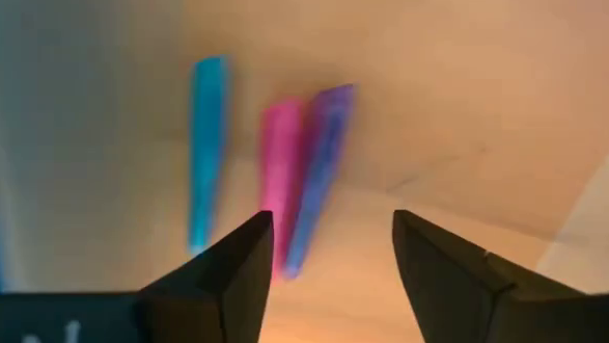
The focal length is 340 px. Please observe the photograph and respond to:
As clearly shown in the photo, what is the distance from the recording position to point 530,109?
4.71 inches

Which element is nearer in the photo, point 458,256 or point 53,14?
point 458,256

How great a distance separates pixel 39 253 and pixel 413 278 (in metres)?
0.178

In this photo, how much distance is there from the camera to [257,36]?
118 millimetres

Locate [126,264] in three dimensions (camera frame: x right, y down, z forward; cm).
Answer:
(-8.8, 4.6, 16.5)

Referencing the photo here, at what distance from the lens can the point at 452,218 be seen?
14.0 cm

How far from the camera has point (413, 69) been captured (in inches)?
4.63

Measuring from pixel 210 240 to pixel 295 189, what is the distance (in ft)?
0.159

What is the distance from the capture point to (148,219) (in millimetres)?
153

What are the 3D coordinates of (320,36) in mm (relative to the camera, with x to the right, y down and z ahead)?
(5, -47, 116)

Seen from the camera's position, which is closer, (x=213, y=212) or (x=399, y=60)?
(x=399, y=60)

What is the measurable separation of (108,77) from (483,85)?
5.48 inches

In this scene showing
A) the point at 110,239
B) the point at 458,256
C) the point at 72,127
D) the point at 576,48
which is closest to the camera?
the point at 458,256

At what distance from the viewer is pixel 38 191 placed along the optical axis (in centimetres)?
15.1

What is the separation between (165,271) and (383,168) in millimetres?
115

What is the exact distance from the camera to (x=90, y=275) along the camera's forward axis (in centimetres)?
16.9

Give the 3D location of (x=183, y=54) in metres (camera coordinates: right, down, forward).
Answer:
(-0.044, -0.043, 0.122)

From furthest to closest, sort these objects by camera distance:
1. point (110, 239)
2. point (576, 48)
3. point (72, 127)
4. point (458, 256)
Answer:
point (110, 239)
point (72, 127)
point (576, 48)
point (458, 256)

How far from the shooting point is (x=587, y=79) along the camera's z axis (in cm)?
11.4

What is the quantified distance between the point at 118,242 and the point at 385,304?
13.1 centimetres

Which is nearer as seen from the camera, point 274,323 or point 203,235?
point 203,235

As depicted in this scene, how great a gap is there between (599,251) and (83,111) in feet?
0.724

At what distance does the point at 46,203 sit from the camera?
0.504 ft
